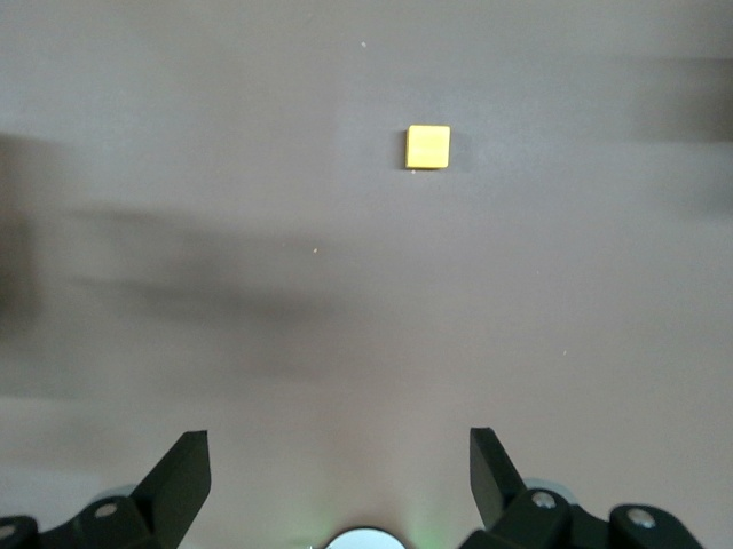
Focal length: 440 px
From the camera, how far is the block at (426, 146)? about 54.3 cm
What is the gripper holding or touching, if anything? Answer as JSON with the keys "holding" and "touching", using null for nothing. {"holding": null, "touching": null}
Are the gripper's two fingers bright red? No, the gripper's fingers are black.
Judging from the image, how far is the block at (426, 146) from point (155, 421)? about 57.7 cm
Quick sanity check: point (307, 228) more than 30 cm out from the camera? yes
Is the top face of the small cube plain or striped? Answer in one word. Plain
